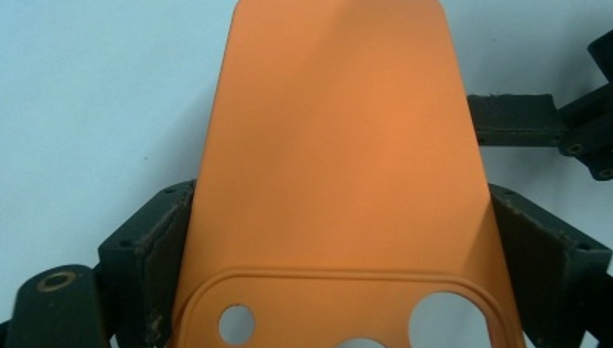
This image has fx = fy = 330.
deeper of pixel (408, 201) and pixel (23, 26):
pixel (23, 26)
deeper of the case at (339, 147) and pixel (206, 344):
the case at (339, 147)
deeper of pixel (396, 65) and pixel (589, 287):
pixel (396, 65)
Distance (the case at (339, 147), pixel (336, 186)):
1.1 cm
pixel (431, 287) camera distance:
7.2 cm
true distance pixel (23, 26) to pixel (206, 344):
23.3 cm
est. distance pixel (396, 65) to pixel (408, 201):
4.4 cm
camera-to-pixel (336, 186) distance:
8.3 cm
